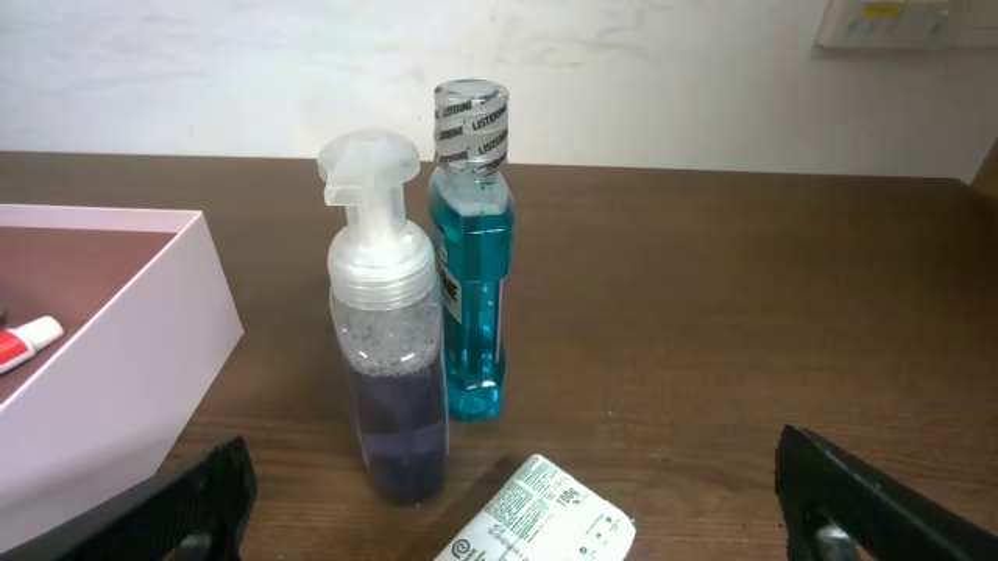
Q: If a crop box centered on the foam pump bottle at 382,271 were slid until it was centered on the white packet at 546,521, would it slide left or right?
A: right
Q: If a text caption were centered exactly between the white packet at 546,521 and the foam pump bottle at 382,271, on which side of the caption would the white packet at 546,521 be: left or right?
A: right
